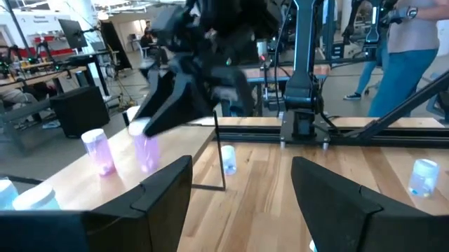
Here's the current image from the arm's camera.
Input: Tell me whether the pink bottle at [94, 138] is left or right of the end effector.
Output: left
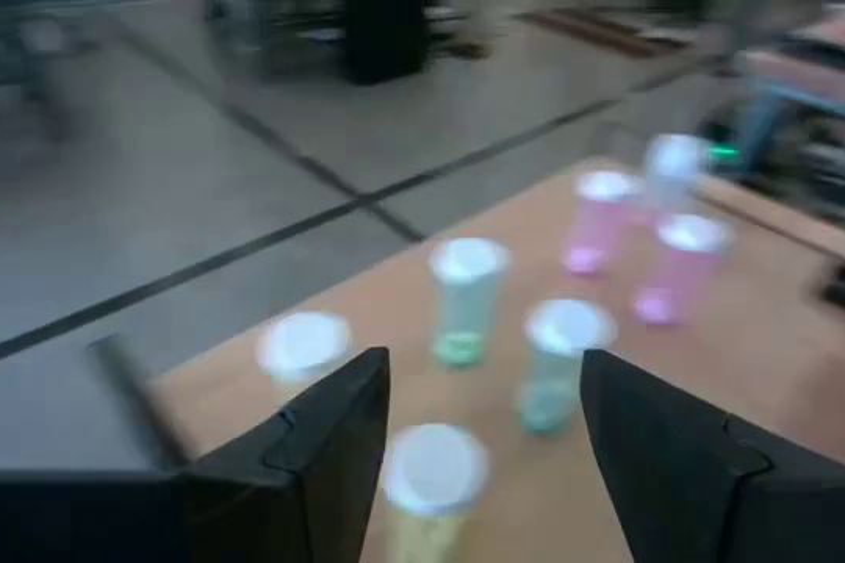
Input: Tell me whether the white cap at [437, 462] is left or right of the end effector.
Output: left
